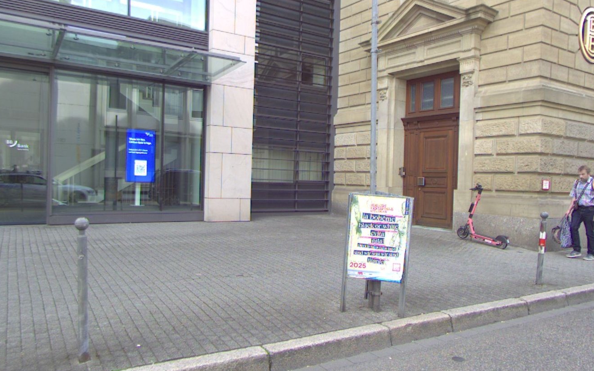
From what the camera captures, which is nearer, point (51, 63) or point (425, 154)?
point (51, 63)

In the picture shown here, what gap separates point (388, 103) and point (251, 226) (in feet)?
17.5

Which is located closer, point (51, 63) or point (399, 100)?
point (51, 63)

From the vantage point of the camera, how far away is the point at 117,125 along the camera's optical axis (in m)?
28.7

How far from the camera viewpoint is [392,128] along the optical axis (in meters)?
12.7

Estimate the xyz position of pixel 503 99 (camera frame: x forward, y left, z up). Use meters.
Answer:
(10.02, -4.48, 1.81)

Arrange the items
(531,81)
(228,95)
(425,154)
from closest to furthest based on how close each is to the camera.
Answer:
(531,81)
(228,95)
(425,154)

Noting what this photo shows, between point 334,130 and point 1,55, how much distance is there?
30.1 feet

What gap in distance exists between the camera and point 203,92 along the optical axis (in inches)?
442

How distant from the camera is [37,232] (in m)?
9.13

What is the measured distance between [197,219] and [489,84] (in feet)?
24.5

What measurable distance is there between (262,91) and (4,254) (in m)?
8.49

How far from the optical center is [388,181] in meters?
12.7

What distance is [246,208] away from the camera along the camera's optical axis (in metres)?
11.8

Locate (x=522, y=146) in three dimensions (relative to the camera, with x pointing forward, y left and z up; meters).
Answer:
(9.75, -4.76, 0.78)

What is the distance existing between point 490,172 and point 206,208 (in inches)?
266

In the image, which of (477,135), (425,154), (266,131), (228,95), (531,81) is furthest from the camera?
(266,131)

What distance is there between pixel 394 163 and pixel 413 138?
831 millimetres

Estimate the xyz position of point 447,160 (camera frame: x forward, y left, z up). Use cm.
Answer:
(1183, -387, 62)

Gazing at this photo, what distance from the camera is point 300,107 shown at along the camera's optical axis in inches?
547

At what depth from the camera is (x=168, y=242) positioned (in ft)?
25.4

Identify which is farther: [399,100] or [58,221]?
[399,100]

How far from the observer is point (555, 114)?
10078 mm
